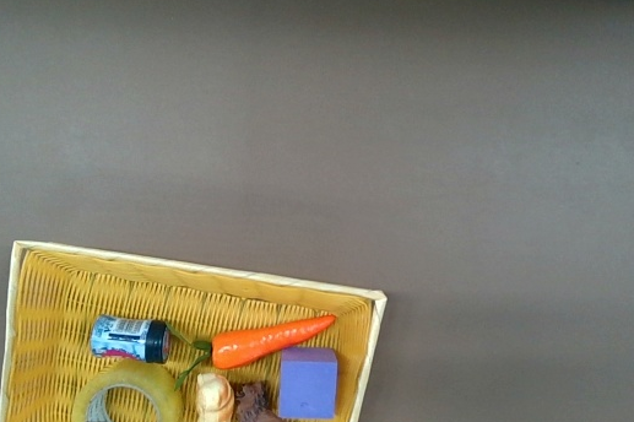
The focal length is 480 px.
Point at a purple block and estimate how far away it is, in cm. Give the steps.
Location: (309, 368)
Endpoints: (307, 417), (309, 347)
Span in the image = √((309 − 307)² + (417 − 347)²) = 70 px
Physical span ≈ 7.4 cm
Depth = focal length × physical span / span in the image = 480 × 7.4 / 70 = 50.7 cm
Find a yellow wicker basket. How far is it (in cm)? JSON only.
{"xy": [64, 285], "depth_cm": 55.0}
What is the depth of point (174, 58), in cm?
53.2
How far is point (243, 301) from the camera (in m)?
0.552
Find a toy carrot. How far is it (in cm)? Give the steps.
Location: (233, 347)
Endpoints: (194, 362), (330, 315)
Span in the image = √((330 − 194)² + (362 − 315)²) = 144 px
Physical span ≈ 16.4 cm
Depth = focal length × physical span / span in the image = 480 × 16.4 / 144 = 54.7 cm
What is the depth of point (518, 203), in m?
0.537
